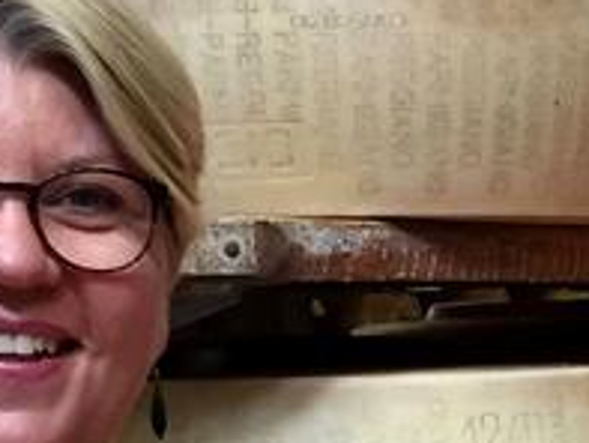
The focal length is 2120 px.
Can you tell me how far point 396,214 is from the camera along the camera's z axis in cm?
131

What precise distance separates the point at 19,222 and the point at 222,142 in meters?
0.46

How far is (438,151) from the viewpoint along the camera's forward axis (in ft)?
4.27

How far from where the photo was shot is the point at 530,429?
1.35m

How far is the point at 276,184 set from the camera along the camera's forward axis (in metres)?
1.29

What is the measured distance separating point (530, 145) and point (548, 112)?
0.08 ft

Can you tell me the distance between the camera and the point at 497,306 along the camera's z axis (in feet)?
7.49

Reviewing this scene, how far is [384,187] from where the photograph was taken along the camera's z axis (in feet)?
4.26

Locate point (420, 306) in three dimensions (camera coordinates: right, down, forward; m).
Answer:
(0.13, 0.09, 2.27)

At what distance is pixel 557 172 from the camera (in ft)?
4.40

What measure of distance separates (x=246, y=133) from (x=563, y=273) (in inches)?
10.1

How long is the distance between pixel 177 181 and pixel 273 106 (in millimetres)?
397

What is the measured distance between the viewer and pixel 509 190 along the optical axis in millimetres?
1330

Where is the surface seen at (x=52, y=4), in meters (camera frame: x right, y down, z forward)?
(-0.09, -0.08, 0.85)

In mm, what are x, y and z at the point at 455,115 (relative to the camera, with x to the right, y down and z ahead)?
(99, -65, 1301)

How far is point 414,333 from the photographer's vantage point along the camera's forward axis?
1.79 metres

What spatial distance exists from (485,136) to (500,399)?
0.56 feet

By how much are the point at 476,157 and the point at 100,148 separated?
487mm
